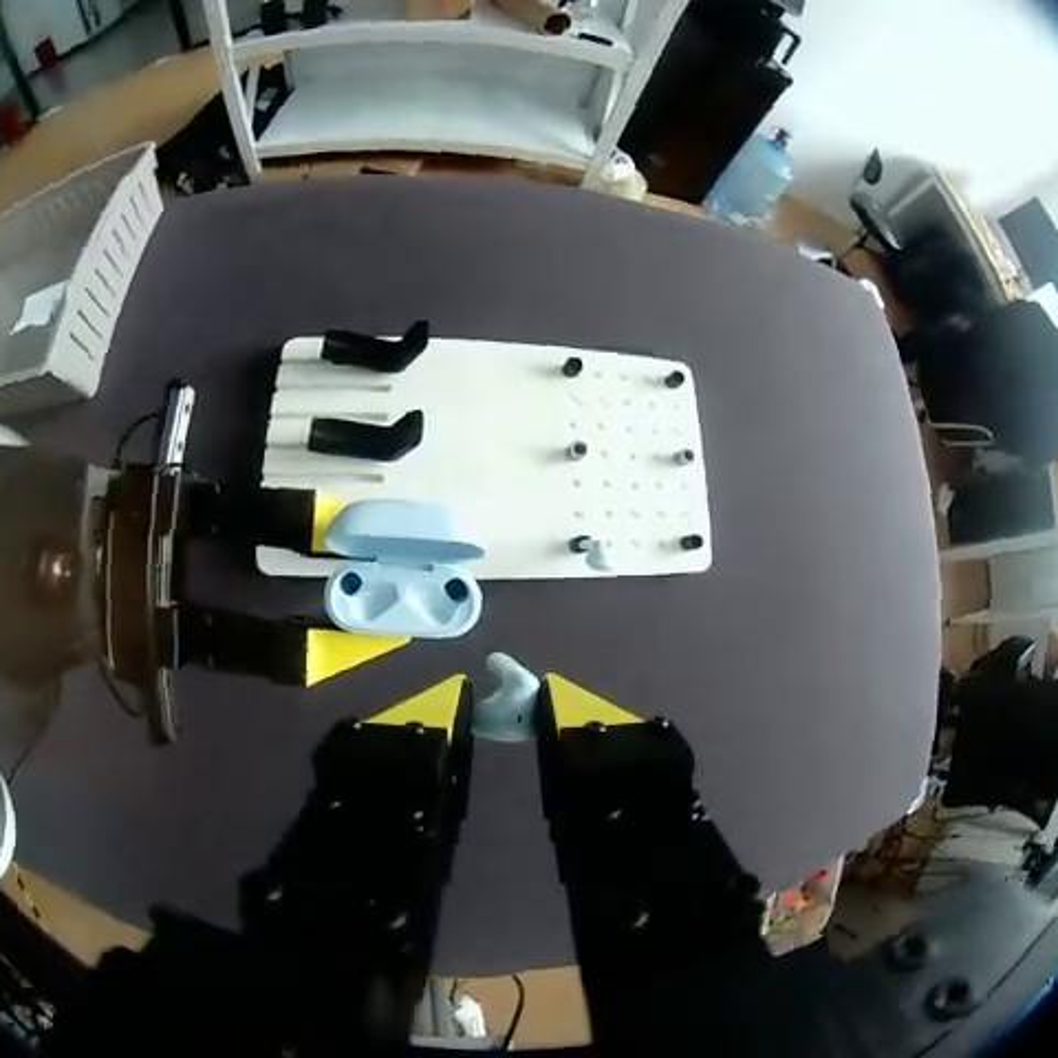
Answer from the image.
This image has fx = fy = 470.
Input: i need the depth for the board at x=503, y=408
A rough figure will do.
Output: 30 centimetres
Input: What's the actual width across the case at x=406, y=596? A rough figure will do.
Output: 4 centimetres
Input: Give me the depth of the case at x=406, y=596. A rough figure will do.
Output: 14 centimetres
